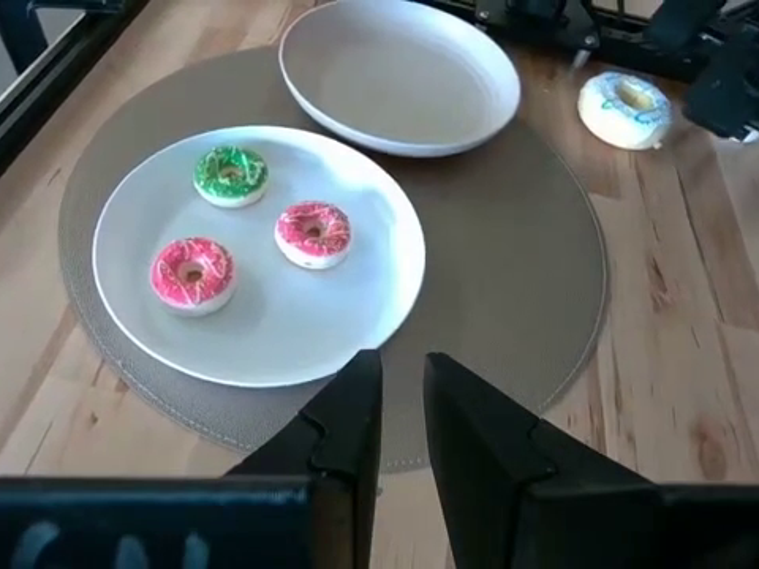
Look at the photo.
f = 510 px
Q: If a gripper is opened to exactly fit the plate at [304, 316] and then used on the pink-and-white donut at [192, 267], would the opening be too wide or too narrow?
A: too wide
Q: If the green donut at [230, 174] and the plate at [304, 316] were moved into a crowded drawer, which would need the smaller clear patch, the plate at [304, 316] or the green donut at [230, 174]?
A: the green donut
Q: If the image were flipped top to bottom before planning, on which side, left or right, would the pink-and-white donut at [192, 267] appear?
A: left
